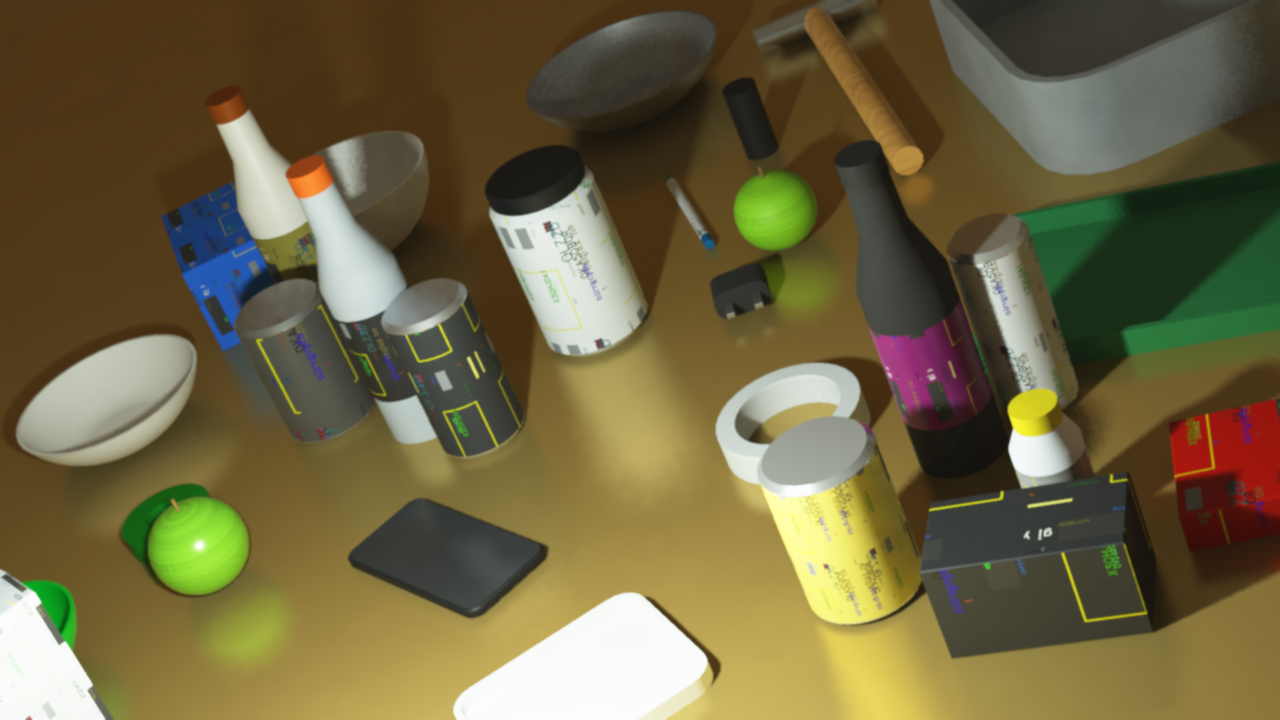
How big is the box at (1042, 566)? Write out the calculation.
Real size ~ 13.4 cm
Edges: (924, 585), (1152, 550)
Size in pixels = sqrt((1152 - 924)**2 + (585 - 550)**2) = 231 px
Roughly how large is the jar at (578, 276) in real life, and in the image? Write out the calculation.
Real size ~ 16.0 cm
Edges: (522, 153), (610, 347)
Size in pixels = sqrt((610 - 522)**2 + (347 - 153)**2) = 213 px
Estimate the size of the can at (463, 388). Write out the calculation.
Real size ~ 13.4 cm
Edges: (414, 286), (493, 451)
Size in pixels = sqrt((493 - 414)**2 + (451 - 286)**2) = 183 px
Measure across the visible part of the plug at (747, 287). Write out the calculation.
Real size ~ 4.2 cm
Edges: (713, 300), (767, 281)
Size in pixels = sqrt((767 - 713)**2 + (300 - 281)**2) = 57 px
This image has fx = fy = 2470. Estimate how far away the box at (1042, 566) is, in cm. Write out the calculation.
Depth = focal length * real size / size in pixels = 2470 * 13.4 / 231 = 143.3 cm
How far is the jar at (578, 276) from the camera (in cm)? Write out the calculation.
Depth = focal length * real size / size in pixels = 2470 * 16.0 / 213 = 185.5 cm
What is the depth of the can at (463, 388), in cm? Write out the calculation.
Depth = focal length * real size / size in pixels = 2470 * 13.4 / 183 = 180.9 cm
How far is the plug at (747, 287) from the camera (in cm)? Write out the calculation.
Depth = focal length * real size / size in pixels = 2470 * 4.2 / 57 = 182.0 cm
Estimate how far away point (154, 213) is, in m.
2.380
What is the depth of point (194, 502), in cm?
177.0
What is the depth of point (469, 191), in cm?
217.7
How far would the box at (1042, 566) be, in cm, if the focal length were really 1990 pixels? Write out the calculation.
Depth = focal length * real size / size in pixels = 1990 * 13.4 / 231 = 115.4 cm
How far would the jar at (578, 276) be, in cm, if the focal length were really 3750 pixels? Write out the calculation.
Depth = focal length * real size / size in pixels = 3750 * 16.0 / 213 = 281.7 cm
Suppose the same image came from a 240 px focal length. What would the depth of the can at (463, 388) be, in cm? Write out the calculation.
Depth = focal length * real size / size in pixels = 240 * 13.4 / 183 = 17.6 cm
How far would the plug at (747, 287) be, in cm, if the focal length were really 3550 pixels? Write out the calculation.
Depth = focal length * real size / size in pixels = 3550 * 4.2 / 57 = 261.6 cm
